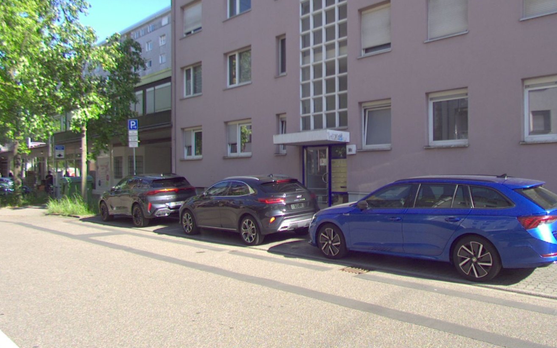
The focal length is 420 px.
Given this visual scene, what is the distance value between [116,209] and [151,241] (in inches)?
175

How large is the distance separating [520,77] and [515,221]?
5.25m

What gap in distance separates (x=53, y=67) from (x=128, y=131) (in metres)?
3.74

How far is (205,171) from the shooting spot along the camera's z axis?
18.6 meters

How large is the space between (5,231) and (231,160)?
756 centimetres

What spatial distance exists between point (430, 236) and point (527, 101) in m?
5.25

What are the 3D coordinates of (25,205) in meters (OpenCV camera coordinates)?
(-13.19, 1.61, 23.73)

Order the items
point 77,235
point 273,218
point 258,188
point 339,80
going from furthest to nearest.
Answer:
1. point 339,80
2. point 77,235
3. point 258,188
4. point 273,218

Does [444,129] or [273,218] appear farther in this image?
[444,129]

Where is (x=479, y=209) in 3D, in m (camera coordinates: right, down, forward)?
(2.85, 0.49, 5.77)

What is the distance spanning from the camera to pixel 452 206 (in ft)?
20.1

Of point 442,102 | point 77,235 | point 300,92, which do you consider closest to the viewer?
point 442,102

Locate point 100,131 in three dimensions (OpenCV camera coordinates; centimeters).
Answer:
(-817, -193, 2050)

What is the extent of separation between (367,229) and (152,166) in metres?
24.7

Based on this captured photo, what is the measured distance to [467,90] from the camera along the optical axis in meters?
10.3

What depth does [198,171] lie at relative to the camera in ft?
62.5

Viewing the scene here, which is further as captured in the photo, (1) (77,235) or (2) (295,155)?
(2) (295,155)

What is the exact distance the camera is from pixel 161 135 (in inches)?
921

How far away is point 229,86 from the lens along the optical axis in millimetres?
17768

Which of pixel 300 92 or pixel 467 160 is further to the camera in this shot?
pixel 300 92

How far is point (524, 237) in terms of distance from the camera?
5.33m

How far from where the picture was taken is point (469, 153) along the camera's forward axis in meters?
10.1

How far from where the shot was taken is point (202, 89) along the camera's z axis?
18.7 metres
